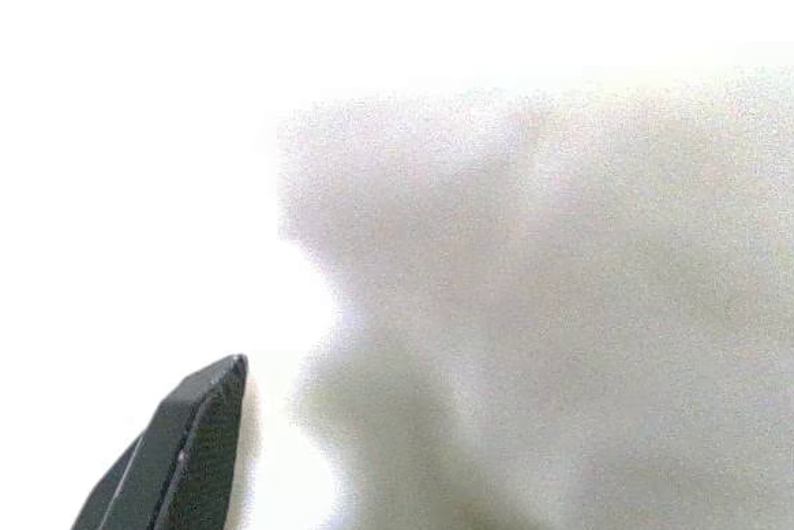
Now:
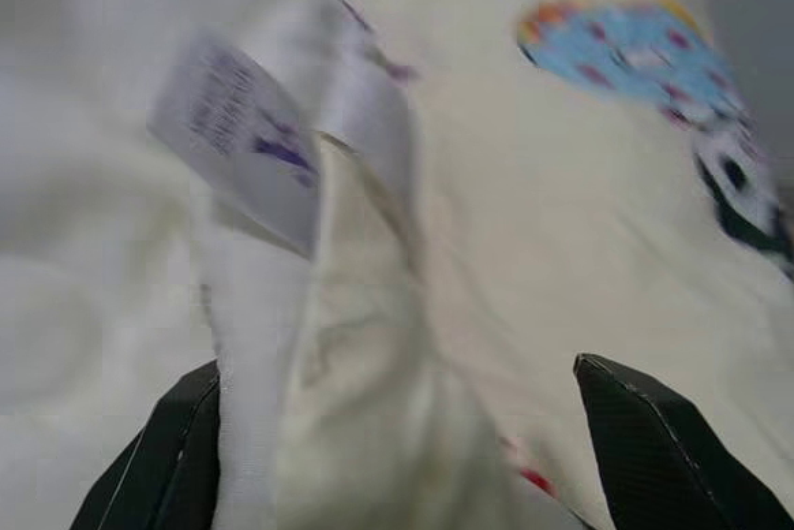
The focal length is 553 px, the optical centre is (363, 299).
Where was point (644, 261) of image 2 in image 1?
out of view
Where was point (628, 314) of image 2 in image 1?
out of view
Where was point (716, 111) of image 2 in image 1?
out of view
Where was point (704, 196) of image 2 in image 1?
out of view
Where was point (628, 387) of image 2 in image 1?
on the gripper
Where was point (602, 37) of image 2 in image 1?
out of view
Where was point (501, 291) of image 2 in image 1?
out of view
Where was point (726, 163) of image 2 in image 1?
out of view
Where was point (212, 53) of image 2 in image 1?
moved
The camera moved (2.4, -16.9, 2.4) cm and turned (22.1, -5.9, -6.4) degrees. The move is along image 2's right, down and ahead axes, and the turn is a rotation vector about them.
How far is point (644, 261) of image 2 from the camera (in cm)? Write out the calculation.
Same point in image 1: out of view, so can't triangulate
Estimated depth: about 24.3 cm
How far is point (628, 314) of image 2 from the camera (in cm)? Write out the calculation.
Same point in image 1: out of view, so can't triangulate
Estimated depth: about 22.5 cm
